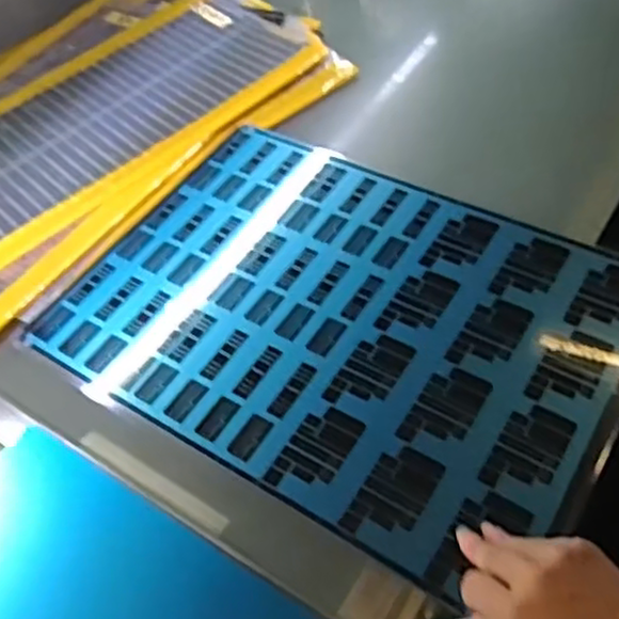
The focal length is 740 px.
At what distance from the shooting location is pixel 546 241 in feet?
2.277

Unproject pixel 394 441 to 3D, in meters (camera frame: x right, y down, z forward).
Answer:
(0.069, 0.104, 0.598)

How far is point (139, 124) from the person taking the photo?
2.907ft

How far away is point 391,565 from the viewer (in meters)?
0.546

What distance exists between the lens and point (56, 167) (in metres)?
0.854

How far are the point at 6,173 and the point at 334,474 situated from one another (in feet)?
1.751

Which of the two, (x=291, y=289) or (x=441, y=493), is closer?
(x=441, y=493)

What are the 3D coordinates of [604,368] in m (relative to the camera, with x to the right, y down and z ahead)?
(0.244, 0.049, 0.604)

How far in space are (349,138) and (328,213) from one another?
0.615 metres

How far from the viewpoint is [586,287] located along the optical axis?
653mm

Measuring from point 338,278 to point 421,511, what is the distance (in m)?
0.237

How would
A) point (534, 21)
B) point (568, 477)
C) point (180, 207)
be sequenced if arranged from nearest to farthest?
point (568, 477) → point (180, 207) → point (534, 21)

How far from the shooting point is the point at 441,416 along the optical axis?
1.980 feet

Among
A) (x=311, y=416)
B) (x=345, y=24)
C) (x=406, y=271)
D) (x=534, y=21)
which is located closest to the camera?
(x=311, y=416)

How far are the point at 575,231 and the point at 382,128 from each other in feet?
2.162

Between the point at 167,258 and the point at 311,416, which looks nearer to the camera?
the point at 311,416

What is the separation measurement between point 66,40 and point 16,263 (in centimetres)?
41.0

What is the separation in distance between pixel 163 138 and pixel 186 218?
13.8 centimetres

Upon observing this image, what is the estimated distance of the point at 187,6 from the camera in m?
1.027

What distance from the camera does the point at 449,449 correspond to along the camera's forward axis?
0.586 m

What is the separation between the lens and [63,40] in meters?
1.026

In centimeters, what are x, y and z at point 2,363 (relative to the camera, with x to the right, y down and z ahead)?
(-28.0, 4.7, 71.1)

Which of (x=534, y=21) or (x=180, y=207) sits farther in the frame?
(x=534, y=21)
